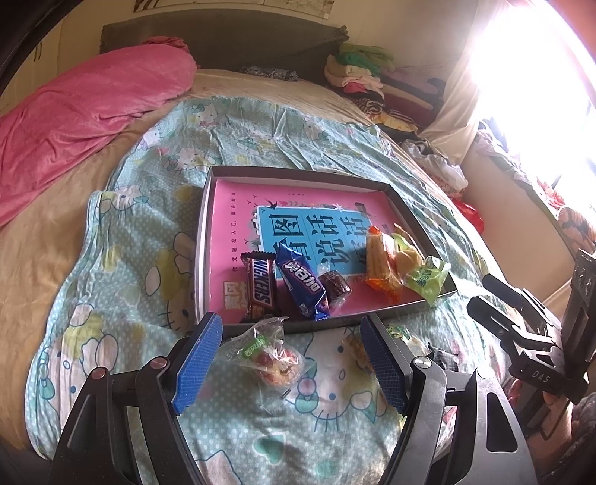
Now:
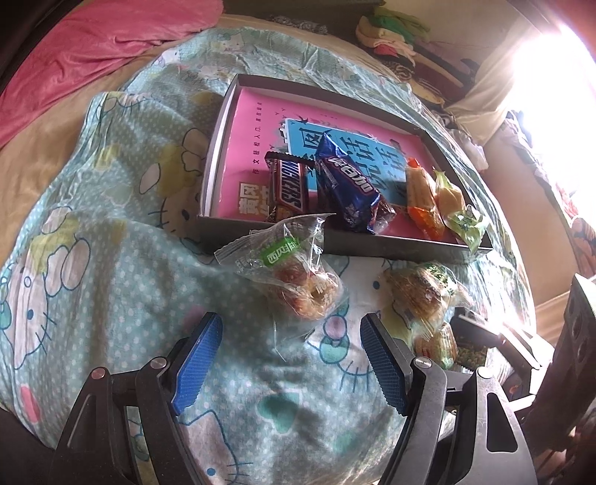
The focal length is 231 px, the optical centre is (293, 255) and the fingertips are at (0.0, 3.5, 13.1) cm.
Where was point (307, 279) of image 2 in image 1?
[273, 363]
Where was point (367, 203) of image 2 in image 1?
[315, 301]
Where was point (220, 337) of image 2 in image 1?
[223, 401]
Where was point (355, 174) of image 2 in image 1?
[306, 276]
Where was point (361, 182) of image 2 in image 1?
[310, 283]
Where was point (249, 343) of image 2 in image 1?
[243, 403]
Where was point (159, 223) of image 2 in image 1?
[167, 322]
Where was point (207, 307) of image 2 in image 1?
[211, 383]
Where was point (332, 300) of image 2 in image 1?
[295, 373]
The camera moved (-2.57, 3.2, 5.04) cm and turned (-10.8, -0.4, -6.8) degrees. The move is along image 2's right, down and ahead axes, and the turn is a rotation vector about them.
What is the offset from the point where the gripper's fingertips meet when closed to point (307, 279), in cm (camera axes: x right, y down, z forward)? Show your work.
Match in image 1: (273, 363)
Lens distortion: too large to triangulate
Depth by eye: about 10.7 cm
Right of the camera = (x - centre x) * depth / focal length = (307 - 293) * 10.7 / 231 = 0.6 cm
Down from the camera = (y - centre y) * depth / focal length = (279 - 255) * 10.7 / 231 = 1.1 cm
From the fingertips = (right, down, depth) - fingertips = (0.6, 1.1, 10.7) - (0.0, 3.5, 13.1) = (0.6, -2.4, -2.4) cm
Between the fingers? no
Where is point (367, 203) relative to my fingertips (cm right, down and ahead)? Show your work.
Match in image 1: (315, 301)
Lens distortion: too large to triangulate
Depth by eye: about 12.1 cm
Right of the camera: about 4.1 cm
Down from the camera: about -2.9 cm
From the fingertips = (right, down, depth) - fingertips = (4.1, -2.9, 12.1) - (0.0, 3.5, 13.1) = (4.1, -6.4, -1.0) cm
Between the fingers? no
